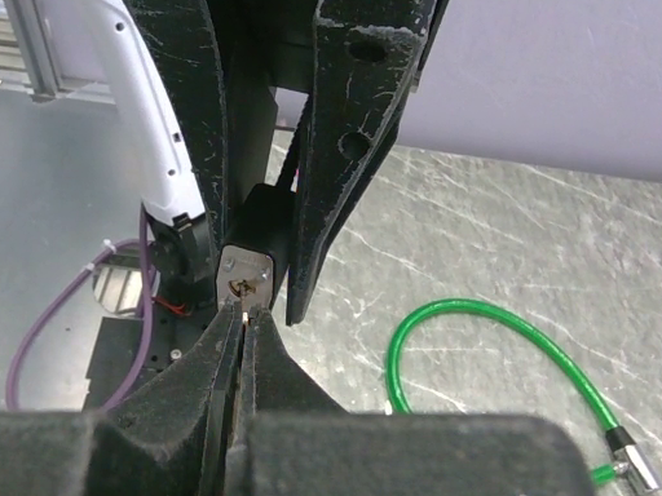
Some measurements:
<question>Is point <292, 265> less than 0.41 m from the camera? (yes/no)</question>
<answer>yes</answer>
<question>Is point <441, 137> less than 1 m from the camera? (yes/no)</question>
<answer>yes</answer>
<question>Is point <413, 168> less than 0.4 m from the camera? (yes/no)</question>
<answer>no</answer>
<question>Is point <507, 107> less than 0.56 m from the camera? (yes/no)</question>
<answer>no</answer>
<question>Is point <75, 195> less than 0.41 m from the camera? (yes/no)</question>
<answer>no</answer>
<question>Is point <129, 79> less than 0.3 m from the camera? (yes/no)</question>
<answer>no</answer>
